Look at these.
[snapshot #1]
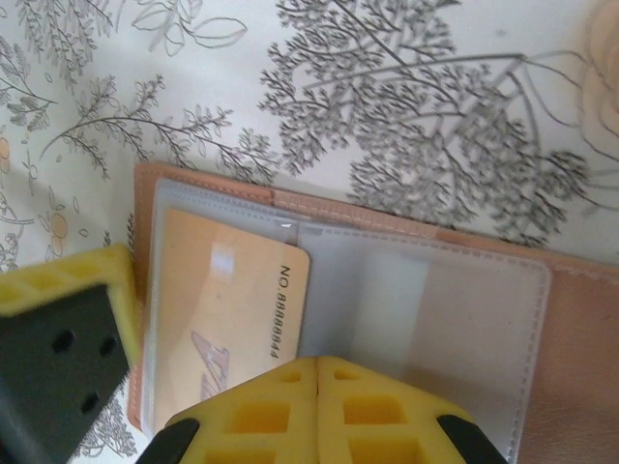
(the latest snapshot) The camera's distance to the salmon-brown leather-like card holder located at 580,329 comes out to 0.07 m.
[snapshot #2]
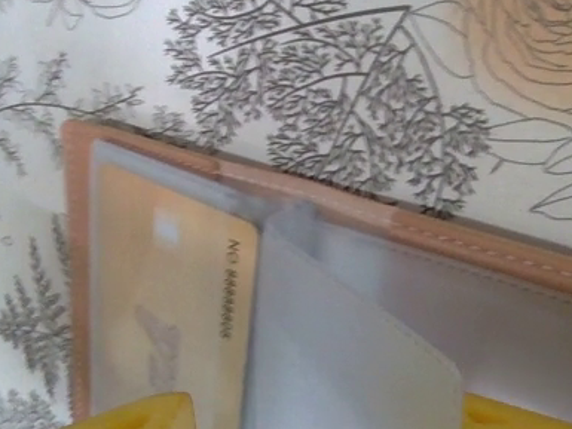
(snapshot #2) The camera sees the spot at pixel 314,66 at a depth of 0.12 m.
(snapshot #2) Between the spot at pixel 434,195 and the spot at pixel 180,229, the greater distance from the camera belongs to the spot at pixel 180,229.
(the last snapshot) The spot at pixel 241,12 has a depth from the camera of 0.13 m.
